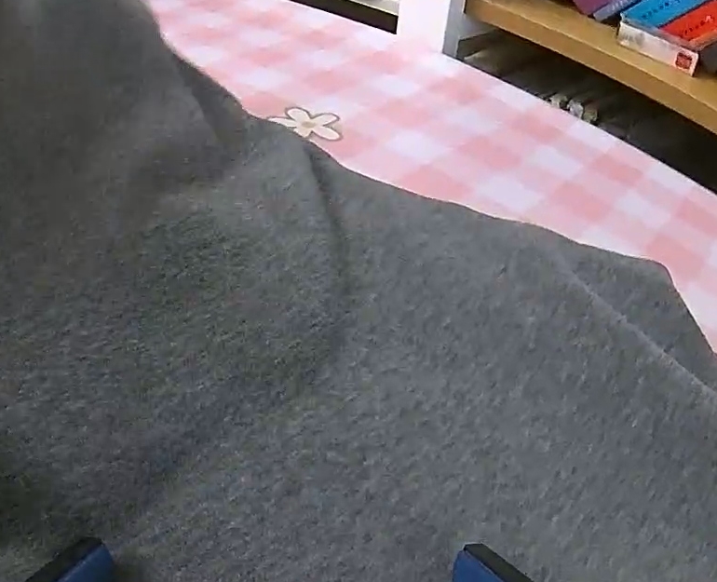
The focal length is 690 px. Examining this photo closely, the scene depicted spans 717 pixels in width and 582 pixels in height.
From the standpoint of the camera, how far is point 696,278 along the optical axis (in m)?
0.287

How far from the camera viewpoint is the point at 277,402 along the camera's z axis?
0.157m

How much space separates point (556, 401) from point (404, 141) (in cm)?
19.8

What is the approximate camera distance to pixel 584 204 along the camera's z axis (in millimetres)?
318

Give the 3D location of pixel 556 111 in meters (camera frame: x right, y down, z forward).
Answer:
(0.120, -0.110, 0.399)

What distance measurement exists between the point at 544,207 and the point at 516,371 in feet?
0.500

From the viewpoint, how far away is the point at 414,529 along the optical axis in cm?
14.4

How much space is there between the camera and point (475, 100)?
0.391m

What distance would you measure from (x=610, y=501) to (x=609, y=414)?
0.077 ft

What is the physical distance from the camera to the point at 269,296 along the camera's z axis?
0.557 feet

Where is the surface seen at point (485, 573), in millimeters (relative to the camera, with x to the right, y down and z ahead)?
(22, 47, 109)

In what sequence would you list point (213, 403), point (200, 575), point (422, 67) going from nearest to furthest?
point (200, 575) < point (213, 403) < point (422, 67)

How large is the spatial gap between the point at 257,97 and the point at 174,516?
0.267m

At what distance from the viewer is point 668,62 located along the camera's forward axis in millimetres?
397

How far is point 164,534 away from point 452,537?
0.062 m

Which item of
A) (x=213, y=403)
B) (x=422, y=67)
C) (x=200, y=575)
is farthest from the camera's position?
(x=422, y=67)

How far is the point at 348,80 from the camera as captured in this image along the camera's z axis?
0.387m

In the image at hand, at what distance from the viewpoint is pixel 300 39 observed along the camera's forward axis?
434 mm

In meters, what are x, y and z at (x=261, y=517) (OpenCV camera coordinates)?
(-0.020, 0.048, 0.140)

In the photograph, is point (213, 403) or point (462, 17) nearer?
point (213, 403)

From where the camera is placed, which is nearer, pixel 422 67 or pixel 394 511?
pixel 394 511

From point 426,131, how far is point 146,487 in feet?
0.839

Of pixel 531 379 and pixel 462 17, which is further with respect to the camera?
pixel 462 17
